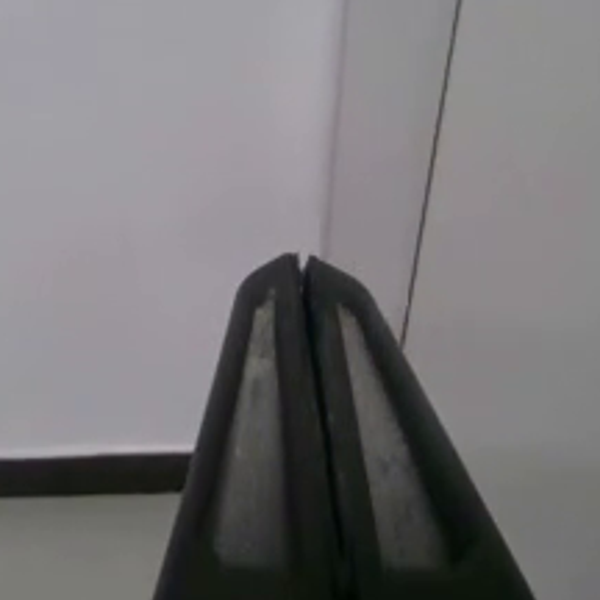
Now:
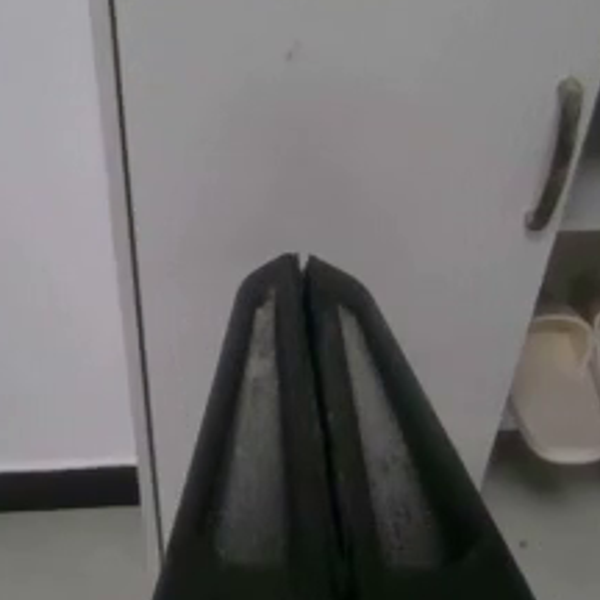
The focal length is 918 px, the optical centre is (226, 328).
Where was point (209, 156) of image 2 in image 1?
[514, 141]
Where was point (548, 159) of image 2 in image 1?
out of view
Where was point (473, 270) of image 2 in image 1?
out of view
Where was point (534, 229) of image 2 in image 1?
out of view
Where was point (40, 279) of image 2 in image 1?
[230, 265]
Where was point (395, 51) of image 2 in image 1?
out of view
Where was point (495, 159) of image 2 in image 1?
out of view
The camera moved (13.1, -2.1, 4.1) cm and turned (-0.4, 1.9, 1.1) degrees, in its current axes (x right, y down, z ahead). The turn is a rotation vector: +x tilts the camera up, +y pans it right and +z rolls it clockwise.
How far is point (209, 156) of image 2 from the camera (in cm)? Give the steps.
Same point in image 1: (514, 141)
Lens distortion: small
Corrected for the turn = (514, 141) rotated by (0.4, -1.9, -1.1) degrees = (478, 131)
Parallax in x = 478 - 209 = 269 px
Pixels from centre = 478 - 226 = 252 px
Depth = (focal length × move right - pixels from centre × move ahead) / parallax = (918 × 13.1 - 252 × 4.1) / 269 = (12025.8 - 1033.2) / 269 = 10992.6 / 269 = 40.9 cm
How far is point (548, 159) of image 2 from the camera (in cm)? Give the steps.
Same point in image 1: out of view, so can't triangulate
Estimated depth ≈ 42.5 cm
